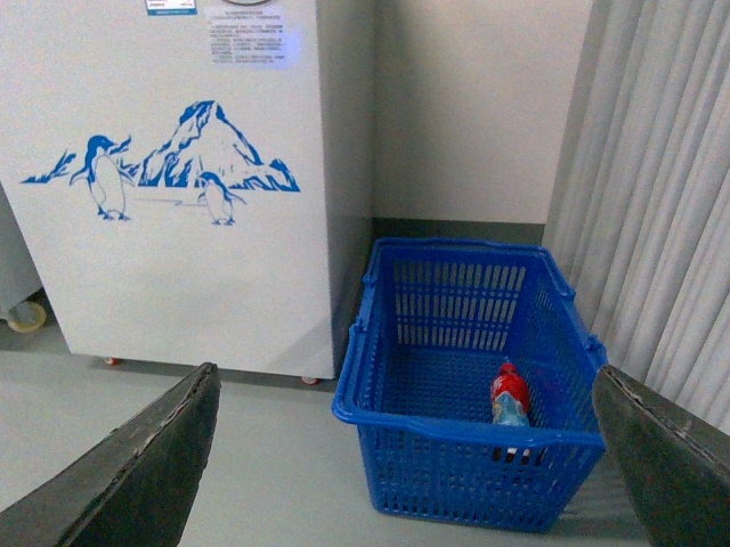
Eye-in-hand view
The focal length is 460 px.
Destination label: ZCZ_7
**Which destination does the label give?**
The label gives ZCZ_7 as the destination.

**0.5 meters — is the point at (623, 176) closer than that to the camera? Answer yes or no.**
no

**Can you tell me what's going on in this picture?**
A blue plastic crate holding a small red-topped item sits on a grey floor, between a large white cabinet decorated with penguins and a pale curtain, with dark gripper fingers at the edges of the view.

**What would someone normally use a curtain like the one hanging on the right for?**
A curtain is normally used to block light, give privacy or screen off an area.

